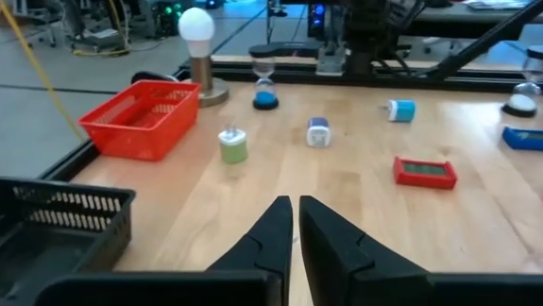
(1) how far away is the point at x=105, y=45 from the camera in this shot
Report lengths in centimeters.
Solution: Maybe 351.7 cm.
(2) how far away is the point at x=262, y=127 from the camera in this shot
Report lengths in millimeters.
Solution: About 471 mm from the camera.
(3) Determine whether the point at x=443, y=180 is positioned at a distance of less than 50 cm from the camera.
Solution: yes
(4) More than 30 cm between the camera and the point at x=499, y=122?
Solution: yes
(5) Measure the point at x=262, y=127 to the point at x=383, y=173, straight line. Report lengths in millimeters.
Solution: My estimate is 191 mm.
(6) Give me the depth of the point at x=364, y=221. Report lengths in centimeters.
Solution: Its depth is about 30.7 cm.
